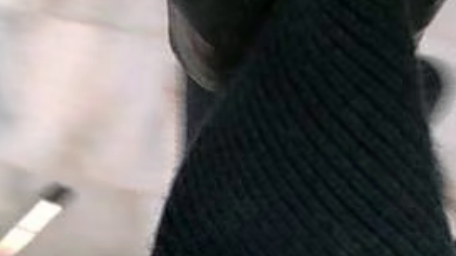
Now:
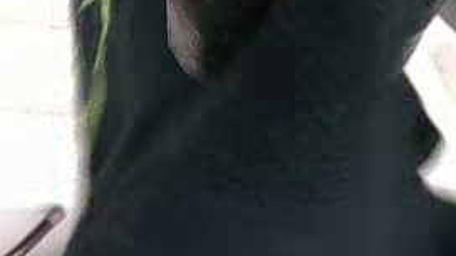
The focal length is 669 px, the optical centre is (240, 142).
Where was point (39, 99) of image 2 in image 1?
hidden
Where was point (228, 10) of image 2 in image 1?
on the gripper
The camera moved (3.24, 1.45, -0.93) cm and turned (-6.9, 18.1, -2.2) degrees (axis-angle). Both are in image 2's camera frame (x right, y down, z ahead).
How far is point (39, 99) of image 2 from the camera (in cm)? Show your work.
Same point in image 1: hidden, so can't triangulate
Estimated depth ≈ 93.2 cm
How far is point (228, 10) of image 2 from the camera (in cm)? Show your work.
Same point in image 1: it moves with the camera, so can't triangulate
Estimated depth ≈ 6.4 cm
